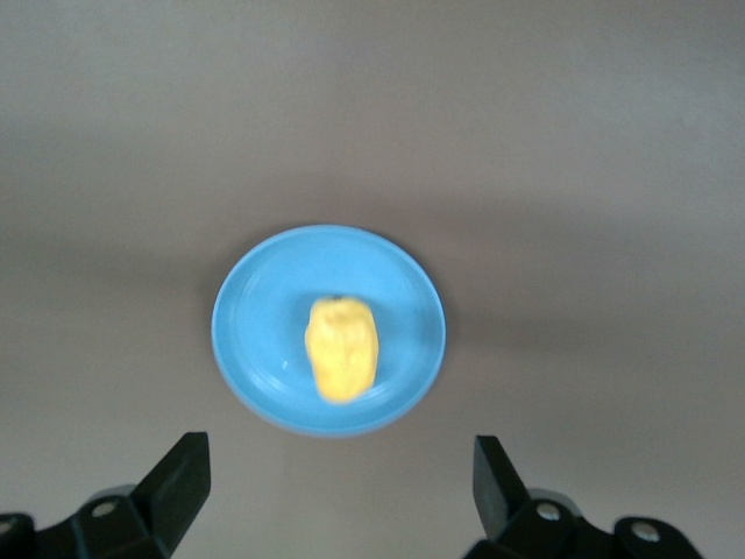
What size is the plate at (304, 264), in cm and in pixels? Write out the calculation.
Actual size ≈ 19.9 cm
Edges: (212, 330), (445, 330)
Size in the image = 445 - 212 = 233 px
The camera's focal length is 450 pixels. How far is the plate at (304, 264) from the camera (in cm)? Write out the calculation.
Distance = focal length × actual size / size in the image = 450 × 19.9 / 233 = 38.4 cm
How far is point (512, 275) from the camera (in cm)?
39.1
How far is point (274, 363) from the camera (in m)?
0.411
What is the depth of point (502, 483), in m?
0.117
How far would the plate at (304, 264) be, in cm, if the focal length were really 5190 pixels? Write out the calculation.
Distance = focal length × actual size / size in the image = 5190 × 19.9 / 233 = 443.3 cm
